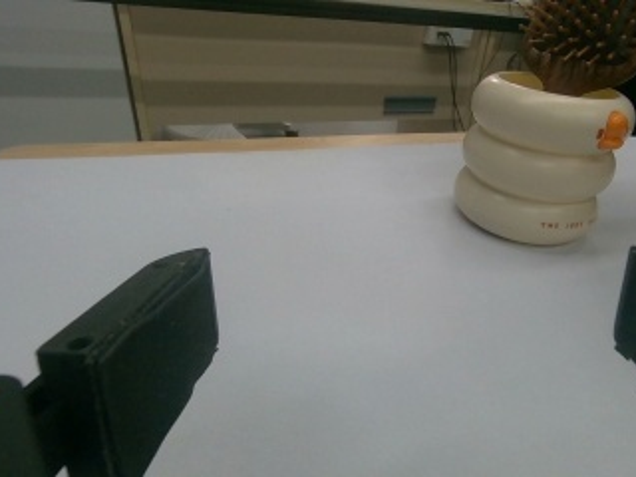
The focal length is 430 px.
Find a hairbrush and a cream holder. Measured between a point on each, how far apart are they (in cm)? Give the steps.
Hairbrush: pixel (591, 38), depth ≈ 26.4 cm
Cream holder: pixel (541, 142), depth ≈ 25.8 cm
Gap in the image plane ≈ 7.4 cm
Depth gap = 26.4 − 25.8 = 0.6 cm
Straight-line distance = √(gap in the image plane² + depth gap²) = √(7.4² + 0.6²) = 7.4 cm
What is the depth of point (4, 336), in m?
0.184
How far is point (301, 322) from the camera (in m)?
0.210
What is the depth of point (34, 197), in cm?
28.7
